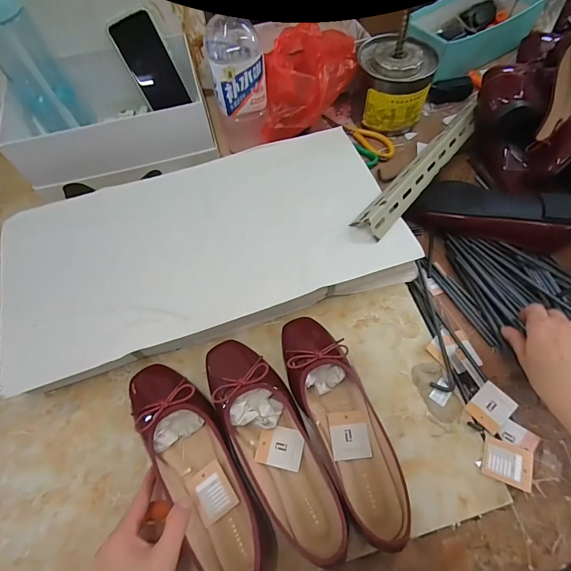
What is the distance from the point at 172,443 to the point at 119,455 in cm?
7.2

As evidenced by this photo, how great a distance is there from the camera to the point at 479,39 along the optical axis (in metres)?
0.683

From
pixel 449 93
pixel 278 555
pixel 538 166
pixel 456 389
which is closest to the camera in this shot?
pixel 278 555

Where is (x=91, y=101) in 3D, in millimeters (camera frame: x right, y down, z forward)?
(-345, -327, 618)

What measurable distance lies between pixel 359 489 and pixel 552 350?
9.95 inches

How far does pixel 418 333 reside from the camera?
45.8 centimetres

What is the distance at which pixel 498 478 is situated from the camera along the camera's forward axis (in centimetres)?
37.7

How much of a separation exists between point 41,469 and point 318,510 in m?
0.326

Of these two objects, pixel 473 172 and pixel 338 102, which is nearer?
pixel 473 172

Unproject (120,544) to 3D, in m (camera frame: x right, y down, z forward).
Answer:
(-0.151, 0.236, 0.307)

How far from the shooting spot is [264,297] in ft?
1.553

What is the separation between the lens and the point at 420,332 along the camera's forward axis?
1.507ft

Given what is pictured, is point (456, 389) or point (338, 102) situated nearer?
point (456, 389)

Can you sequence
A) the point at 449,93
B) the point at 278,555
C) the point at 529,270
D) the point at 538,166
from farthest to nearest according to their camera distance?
the point at 449,93, the point at 538,166, the point at 529,270, the point at 278,555

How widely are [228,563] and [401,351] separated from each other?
0.308 m

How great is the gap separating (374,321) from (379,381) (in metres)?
0.083

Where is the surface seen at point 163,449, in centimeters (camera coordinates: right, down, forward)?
(-13.8, 18.5, 38.0)

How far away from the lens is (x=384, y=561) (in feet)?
1.144

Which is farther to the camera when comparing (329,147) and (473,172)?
(473,172)

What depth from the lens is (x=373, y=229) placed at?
44.9 centimetres

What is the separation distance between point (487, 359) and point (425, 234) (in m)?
0.207

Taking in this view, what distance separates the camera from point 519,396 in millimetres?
434

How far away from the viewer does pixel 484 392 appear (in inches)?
16.57
